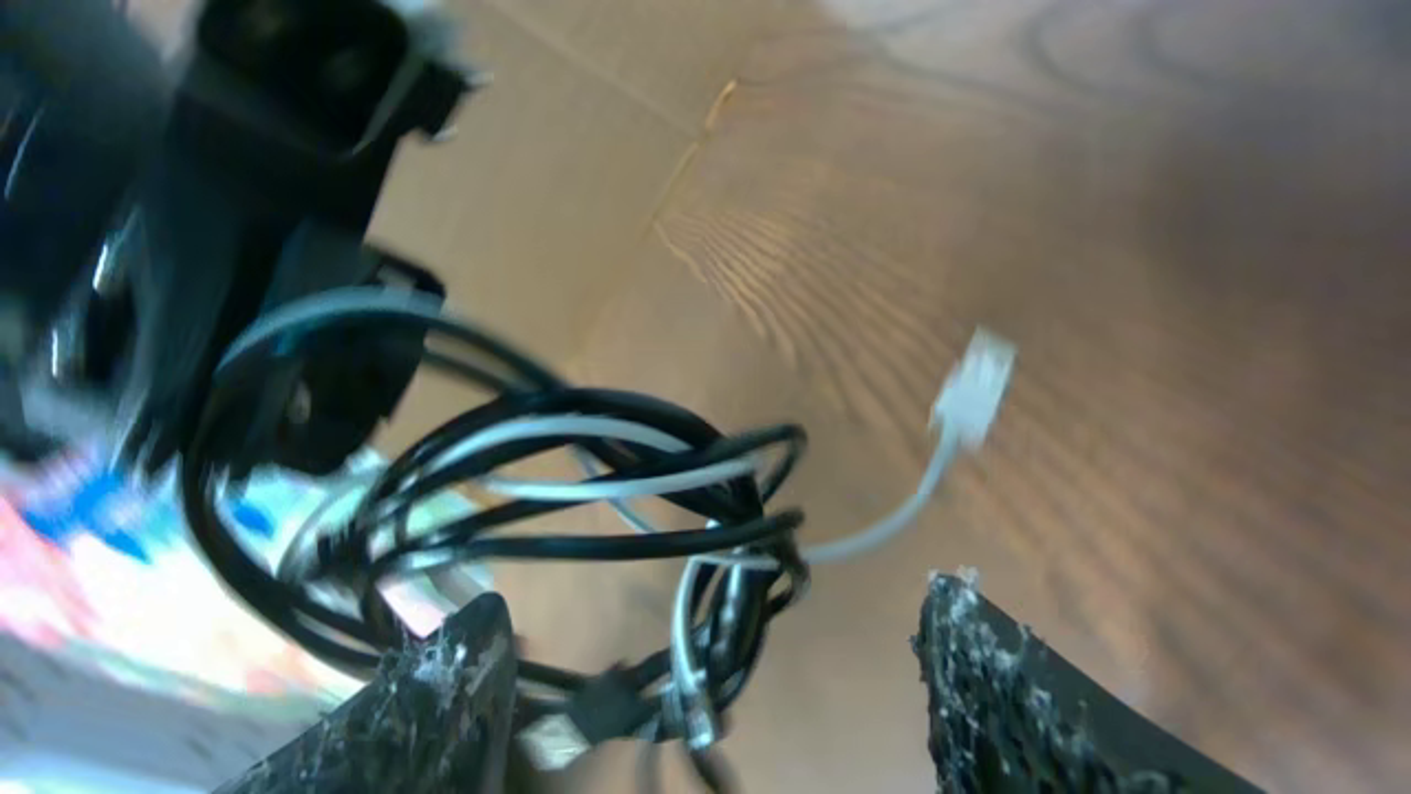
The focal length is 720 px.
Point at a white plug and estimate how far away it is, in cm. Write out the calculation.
Pixel: (977, 382)
Edges: (954, 433), (998, 339)
Span in pixels = √((998 - 954)² + (433 - 339)²) = 104 px
Physical span ≈ 5.1 cm
Distance from the camera = focal length · physical span / span in pixels = 720 · 5.1 / 104 = 35.3 cm
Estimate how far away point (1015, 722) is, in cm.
6.7
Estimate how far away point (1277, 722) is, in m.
0.197
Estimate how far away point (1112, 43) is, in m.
0.366
